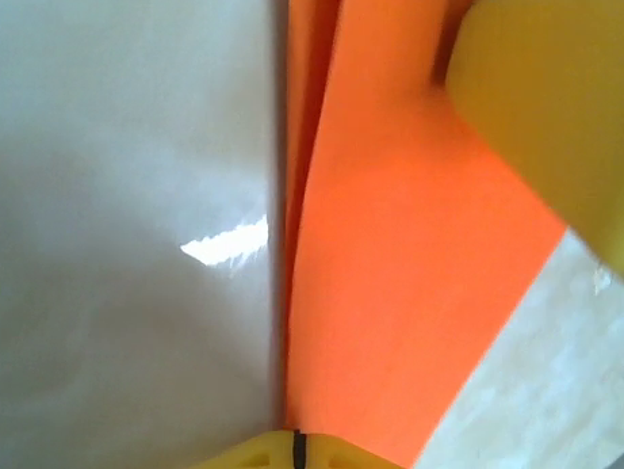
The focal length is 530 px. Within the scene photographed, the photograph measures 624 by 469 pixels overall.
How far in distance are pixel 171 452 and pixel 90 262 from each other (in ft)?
0.117

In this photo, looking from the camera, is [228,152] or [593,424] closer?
[228,152]

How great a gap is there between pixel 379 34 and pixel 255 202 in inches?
1.16

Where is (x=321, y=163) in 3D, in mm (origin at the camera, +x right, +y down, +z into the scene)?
(1, -10, 80)

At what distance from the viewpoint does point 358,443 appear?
0.109 metres

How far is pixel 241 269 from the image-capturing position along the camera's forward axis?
0.079 m

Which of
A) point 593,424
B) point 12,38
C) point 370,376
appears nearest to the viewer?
point 12,38

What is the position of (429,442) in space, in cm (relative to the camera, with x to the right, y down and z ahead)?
(2.8, 5.0, 12.6)

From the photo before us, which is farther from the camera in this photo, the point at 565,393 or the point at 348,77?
the point at 565,393

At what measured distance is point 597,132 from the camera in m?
0.063

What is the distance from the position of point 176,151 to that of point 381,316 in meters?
0.051

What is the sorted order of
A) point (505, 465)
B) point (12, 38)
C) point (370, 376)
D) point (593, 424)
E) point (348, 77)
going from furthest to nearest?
1. point (593, 424)
2. point (505, 465)
3. point (370, 376)
4. point (348, 77)
5. point (12, 38)

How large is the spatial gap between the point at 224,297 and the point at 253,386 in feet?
0.062

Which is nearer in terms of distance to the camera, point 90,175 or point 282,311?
point 90,175

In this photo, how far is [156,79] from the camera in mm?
64

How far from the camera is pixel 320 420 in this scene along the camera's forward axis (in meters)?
0.099

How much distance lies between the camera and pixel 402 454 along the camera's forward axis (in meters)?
0.120

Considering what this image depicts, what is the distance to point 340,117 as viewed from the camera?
0.259 ft

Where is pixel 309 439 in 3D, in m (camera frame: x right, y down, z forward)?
(0.000, 0.033, 0.085)

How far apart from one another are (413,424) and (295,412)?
1.45 inches

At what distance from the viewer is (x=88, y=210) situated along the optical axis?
0.064m

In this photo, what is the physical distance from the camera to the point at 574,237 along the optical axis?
0.132 metres
